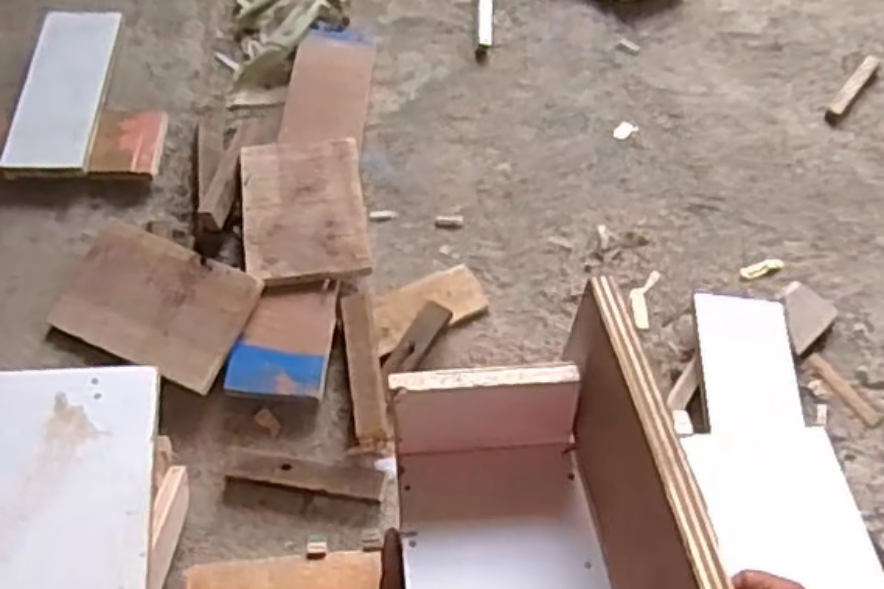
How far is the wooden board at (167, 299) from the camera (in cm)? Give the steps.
Endpoints: (76, 268), (237, 341)
Physical size ~ 19.7 cm
Size in the image = sqrt((237 - 76)**2 + (341 - 268)**2) = 177 px
Focal length ~ 890 px
Depth = focal length * physical size / size in the image = 890 * 19.7 / 177 = 99.1 cm
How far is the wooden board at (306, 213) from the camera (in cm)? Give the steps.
Endpoints: (305, 144), (304, 284)
Physical size ~ 16.7 cm
Size in the image = sqrt((305 - 304)**2 + (284 - 144)**2) = 140 px
Depth = focal length * physical size / size in the image = 890 * 16.7 / 140 = 106.2 cm
